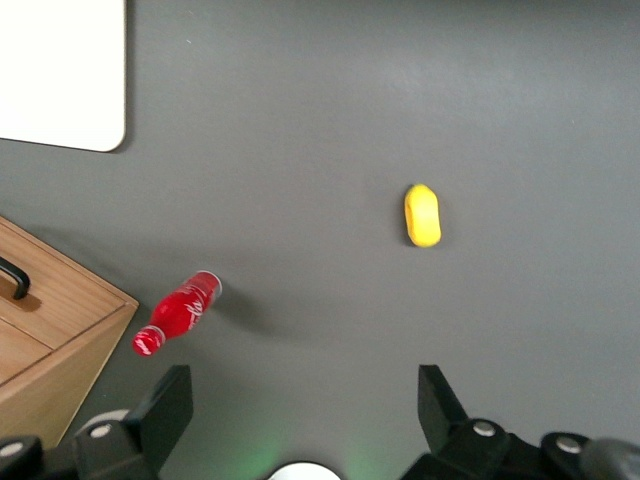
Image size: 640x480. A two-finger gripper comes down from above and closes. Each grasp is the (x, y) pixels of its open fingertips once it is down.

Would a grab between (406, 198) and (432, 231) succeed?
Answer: No

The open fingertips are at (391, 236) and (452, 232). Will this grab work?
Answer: Yes

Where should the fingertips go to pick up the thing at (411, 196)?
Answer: [[398, 217], [442, 212]]

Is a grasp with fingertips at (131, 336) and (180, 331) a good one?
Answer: Yes

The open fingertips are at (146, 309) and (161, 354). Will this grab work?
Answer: Yes

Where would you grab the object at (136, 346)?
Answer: [[139, 318], [172, 346]]

